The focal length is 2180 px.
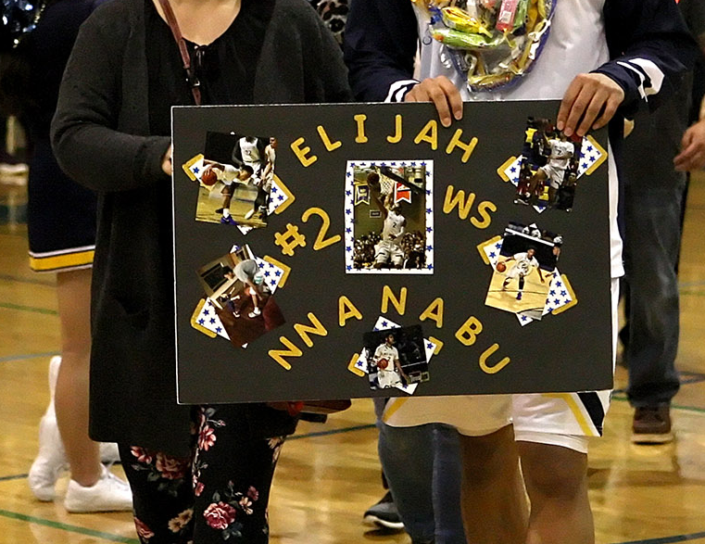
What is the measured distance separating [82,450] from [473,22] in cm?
227

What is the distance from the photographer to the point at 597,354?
3.48 metres

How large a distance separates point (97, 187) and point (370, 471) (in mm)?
2415

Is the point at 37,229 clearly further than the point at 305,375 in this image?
Yes

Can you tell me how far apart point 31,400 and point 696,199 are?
5.65 m

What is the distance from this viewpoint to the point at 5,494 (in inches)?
226

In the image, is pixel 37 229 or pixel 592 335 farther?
pixel 37 229

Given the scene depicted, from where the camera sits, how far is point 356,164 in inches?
137

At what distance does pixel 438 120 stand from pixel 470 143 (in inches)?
2.4

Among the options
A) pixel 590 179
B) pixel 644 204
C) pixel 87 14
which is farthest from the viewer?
pixel 644 204

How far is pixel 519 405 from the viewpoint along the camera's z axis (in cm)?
359

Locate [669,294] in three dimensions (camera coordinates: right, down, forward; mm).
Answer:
(920, 65, 6296)

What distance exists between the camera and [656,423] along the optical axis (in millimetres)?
6297

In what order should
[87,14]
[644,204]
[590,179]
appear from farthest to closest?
[644,204] → [87,14] → [590,179]

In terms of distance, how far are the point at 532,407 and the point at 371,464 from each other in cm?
251

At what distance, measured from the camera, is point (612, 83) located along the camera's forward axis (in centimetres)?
343

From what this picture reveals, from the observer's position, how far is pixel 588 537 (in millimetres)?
3645

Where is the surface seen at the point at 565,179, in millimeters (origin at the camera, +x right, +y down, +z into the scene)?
(338, -147, 3447)

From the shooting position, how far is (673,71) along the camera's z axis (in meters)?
3.62

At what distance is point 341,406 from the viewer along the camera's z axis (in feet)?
12.3

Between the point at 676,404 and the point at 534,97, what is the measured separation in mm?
3304

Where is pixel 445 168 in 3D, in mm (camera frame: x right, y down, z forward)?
(147, -164, 3447)

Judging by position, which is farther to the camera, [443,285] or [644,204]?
[644,204]
